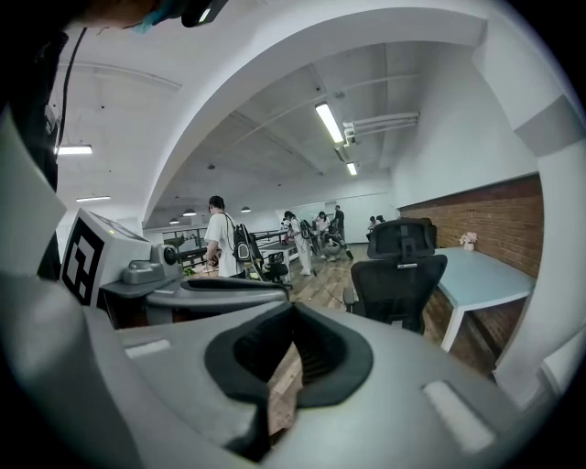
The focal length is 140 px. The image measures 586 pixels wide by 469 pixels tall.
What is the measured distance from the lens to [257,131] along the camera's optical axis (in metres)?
2.769

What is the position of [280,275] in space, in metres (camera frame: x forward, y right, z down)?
(2.736, -0.276, 0.855)

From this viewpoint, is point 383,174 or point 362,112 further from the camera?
point 383,174

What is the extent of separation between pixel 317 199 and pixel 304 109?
13.012ft

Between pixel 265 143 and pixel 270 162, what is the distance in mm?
1195

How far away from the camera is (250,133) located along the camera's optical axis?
7.588 feet

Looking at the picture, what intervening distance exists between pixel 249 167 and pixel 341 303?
4902 mm

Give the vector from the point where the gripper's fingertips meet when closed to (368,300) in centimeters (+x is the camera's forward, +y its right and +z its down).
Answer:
(64.3, 47.1, 36.9)

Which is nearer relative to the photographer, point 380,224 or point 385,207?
point 380,224

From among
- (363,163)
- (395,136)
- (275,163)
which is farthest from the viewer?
(363,163)

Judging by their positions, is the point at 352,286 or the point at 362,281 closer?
the point at 362,281

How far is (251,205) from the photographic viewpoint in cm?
603.6

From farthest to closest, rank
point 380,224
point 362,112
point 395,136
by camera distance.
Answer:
point 395,136 → point 362,112 → point 380,224

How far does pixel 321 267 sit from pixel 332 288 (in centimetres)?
137.7

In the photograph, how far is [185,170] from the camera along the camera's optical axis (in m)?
3.565

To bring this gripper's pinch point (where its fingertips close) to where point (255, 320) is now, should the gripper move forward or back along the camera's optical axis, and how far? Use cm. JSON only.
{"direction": "back", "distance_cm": 2.8}

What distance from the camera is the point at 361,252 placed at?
4822mm

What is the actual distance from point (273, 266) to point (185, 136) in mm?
2482

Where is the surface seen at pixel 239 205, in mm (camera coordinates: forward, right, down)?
(5977, -2496, -1270)

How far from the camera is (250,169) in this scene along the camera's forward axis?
15.308 feet

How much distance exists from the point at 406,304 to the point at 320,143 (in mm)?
4432

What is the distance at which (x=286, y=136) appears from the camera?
10.530 ft

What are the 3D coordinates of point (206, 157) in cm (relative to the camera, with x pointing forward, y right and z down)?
(327.9, -252.4, -220.1)

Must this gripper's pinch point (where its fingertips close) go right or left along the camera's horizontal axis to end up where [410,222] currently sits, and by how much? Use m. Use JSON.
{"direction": "right", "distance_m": 0.573}

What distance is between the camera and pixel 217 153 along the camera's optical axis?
3.259 m

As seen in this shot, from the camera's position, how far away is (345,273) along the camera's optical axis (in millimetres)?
3173

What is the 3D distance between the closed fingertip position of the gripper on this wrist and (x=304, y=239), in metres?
3.307
